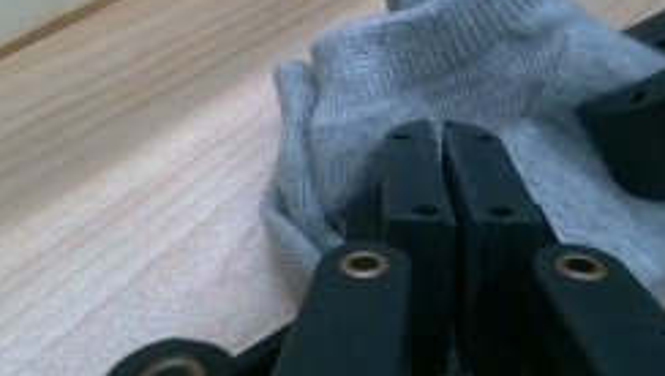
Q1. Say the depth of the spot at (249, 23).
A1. It's about 0.149 m away.

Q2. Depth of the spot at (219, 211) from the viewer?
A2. 0.122 m from the camera.

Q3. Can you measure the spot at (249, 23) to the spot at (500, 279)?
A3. That's roughly 0.101 m.

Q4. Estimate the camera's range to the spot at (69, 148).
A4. It's 0.130 m away.

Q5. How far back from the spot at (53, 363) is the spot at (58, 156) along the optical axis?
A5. Around 0.021 m deeper.

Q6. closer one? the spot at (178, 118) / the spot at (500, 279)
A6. The spot at (500, 279) is closest.

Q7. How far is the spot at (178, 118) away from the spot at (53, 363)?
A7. About 0.054 m.

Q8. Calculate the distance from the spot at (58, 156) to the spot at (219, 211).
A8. Somewhere around 0.037 m.

